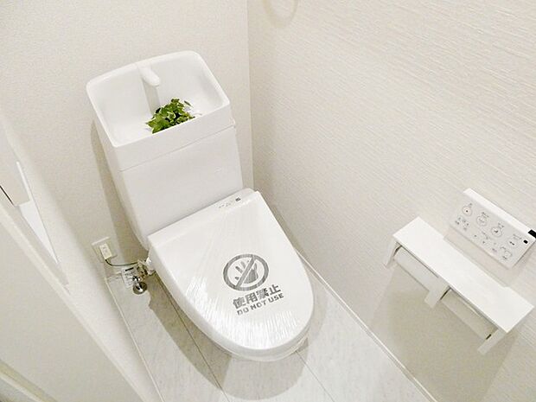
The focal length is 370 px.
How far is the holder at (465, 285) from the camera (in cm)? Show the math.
Edges: (398, 229), (508, 332)
Physical size ≈ 38.0 cm
Apparent size = √((508 − 398)² + (332 − 229)²) = 151 px
Distance = focal length × physical size / apparent size = 370 × 38.0 / 151 = 93.1 cm
